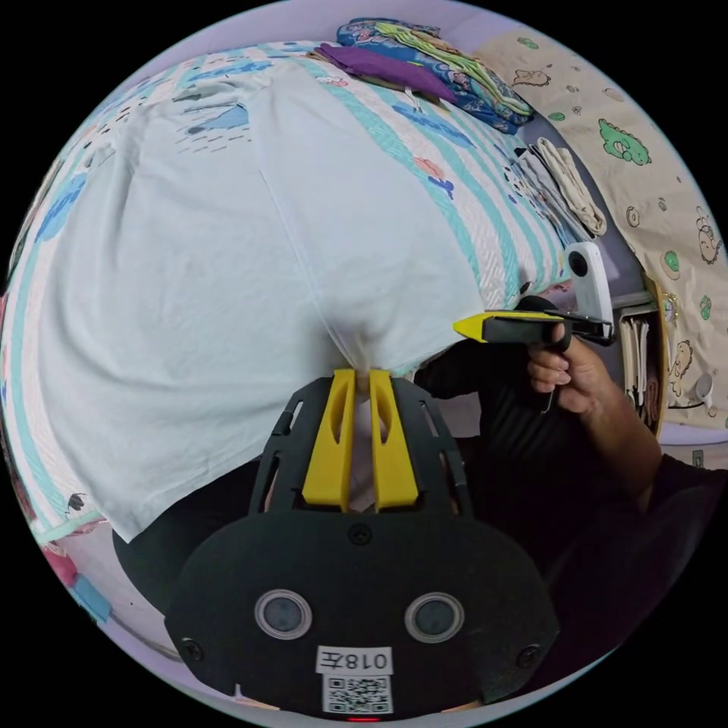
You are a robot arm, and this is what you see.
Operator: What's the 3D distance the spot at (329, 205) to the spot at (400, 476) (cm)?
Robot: approx. 20.0 centimeters
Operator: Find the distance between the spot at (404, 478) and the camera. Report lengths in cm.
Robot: approx. 6.8 centimeters
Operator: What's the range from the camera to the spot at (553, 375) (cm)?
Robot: approx. 18.0 centimeters
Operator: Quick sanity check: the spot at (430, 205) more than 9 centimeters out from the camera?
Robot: yep
